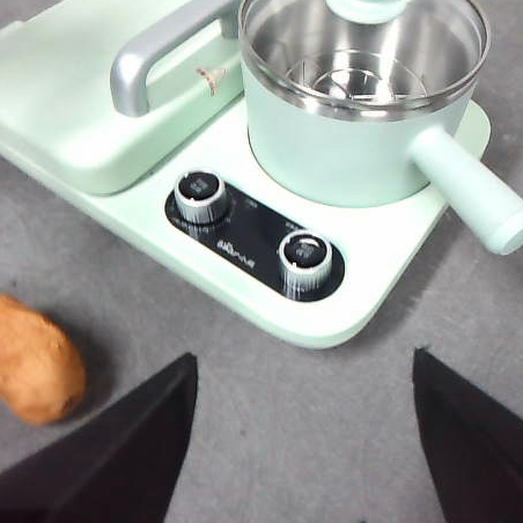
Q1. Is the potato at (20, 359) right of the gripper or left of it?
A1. left

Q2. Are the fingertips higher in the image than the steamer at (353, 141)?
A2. no

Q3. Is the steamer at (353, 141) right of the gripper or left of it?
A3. right

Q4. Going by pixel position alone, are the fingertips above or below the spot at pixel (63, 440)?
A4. above

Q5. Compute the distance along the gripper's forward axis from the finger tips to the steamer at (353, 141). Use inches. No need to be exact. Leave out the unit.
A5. 8

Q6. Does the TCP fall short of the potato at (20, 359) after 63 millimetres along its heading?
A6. yes

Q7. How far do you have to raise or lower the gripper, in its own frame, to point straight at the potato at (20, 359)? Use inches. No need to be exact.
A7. down by 4

